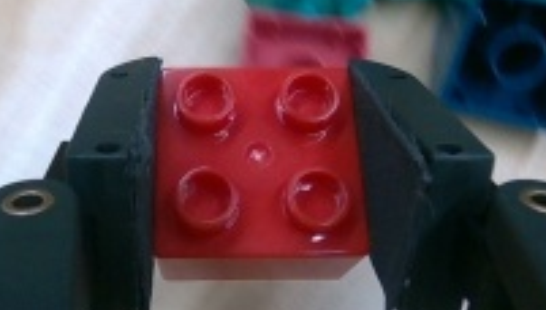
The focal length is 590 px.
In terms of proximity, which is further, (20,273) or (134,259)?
(134,259)

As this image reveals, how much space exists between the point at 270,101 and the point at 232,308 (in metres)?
0.051

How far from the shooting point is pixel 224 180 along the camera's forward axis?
9.8 cm

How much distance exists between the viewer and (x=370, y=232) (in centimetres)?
9.9

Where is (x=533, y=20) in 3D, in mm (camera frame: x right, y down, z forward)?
(63, -33, 147)

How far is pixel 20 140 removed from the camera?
144mm

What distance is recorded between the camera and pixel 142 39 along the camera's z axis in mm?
162

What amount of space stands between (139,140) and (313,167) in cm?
3.0

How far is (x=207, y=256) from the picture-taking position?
96 millimetres

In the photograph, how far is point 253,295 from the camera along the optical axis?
0.444 feet

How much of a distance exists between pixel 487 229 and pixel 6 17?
0.140 m

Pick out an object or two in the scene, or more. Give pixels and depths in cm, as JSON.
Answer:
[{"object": "red four-stud brick", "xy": [259, 178], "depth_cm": 10.3}]

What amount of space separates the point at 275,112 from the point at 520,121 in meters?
0.075

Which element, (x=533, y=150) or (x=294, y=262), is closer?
(x=294, y=262)

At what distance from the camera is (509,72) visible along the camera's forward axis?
0.498 ft

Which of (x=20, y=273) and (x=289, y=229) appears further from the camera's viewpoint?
(x=289, y=229)

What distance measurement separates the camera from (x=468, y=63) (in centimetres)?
15.3

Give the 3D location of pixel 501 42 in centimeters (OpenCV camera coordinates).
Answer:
(5.5, -2.7, 14.7)
